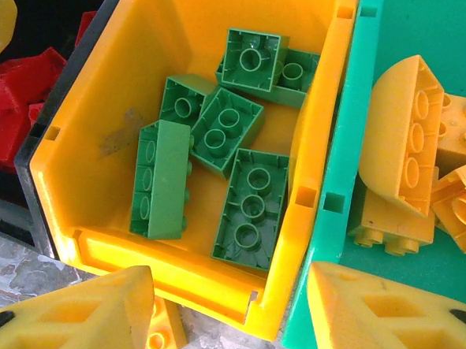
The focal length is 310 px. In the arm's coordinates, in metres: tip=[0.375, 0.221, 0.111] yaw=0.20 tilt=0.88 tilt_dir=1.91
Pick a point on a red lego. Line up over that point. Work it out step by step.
Red lego: at (16, 83)
Going straight down, the gripper lands at: (248, 285)
Offset right in the picture ≈ -0.147 m
Offset up in the picture ≈ 0.126 m
Picture right, in the arm's axes = (cos(yaw), sin(yaw)) = (cos(0.20), sin(0.20)) = (0.980, 0.199)
Picture up, in the arm's axes = (-sin(yaw), cos(yaw)) = (-0.199, 0.980)
Move = offset right · picture right + offset up · picture up = -0.147 · (0.980, 0.199) + 0.126 · (-0.199, 0.980) = (-0.169, 0.094) m
Target = tip + move = (0.375, 0.221) + (-0.169, 0.094) = (0.206, 0.315) m
Distance to move = √((-0.169)² + 0.094²) = 0.193 m
Lined up before the move (within 0.02 m)? 0.193 ≥ 0.02, so no
